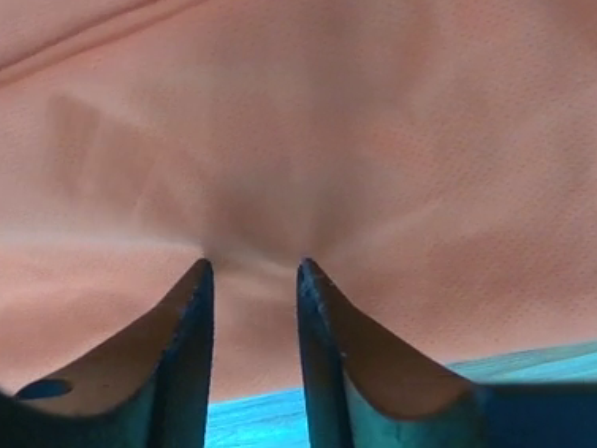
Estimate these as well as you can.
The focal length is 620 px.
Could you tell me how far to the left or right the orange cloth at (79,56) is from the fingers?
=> Left: 0.035 m.
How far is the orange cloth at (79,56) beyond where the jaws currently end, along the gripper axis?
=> 0.019 m.
